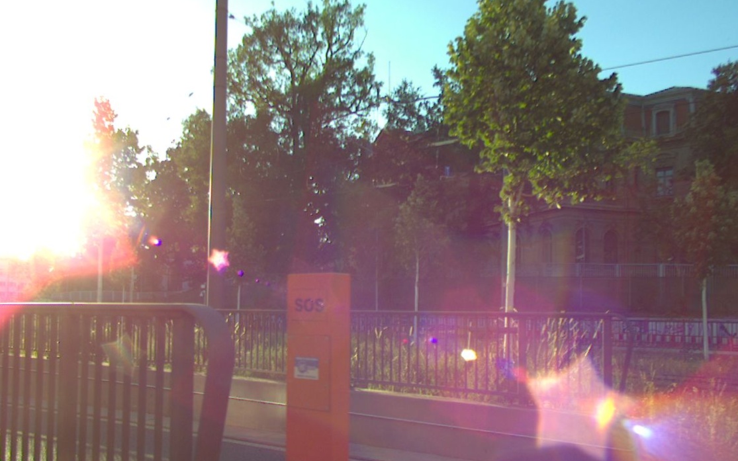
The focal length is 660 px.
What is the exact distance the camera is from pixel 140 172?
50.7 ft

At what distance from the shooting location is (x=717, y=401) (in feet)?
32.9

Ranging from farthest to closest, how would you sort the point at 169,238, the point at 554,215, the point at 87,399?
the point at 169,238 → the point at 554,215 → the point at 87,399

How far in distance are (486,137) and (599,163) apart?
148 centimetres

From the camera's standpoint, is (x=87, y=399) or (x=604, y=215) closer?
(x=87, y=399)

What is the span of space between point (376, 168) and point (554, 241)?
20.4 meters

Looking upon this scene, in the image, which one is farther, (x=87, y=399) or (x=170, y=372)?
(x=87, y=399)

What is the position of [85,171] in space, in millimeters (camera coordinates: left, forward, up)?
(6417, 14459, 1313)

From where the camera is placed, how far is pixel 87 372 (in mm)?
11562

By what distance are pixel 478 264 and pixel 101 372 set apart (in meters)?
35.4

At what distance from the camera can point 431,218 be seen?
86.8 feet

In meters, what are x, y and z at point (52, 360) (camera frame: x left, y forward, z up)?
(6.44, 12.65, -2.55)

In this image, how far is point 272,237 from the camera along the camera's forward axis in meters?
45.5

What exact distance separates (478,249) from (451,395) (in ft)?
119

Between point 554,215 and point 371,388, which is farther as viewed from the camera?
point 554,215

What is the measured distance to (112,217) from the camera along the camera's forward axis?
599 inches

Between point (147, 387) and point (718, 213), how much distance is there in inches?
680

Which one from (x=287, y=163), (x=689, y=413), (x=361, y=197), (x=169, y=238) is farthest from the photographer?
(x=169, y=238)

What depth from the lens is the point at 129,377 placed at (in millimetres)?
10807

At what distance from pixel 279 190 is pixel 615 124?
36.0m

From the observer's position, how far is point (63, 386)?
12.1 meters

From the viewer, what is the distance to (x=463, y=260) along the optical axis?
42859mm

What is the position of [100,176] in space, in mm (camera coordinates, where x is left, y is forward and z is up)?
(6452, 15340, 1282)
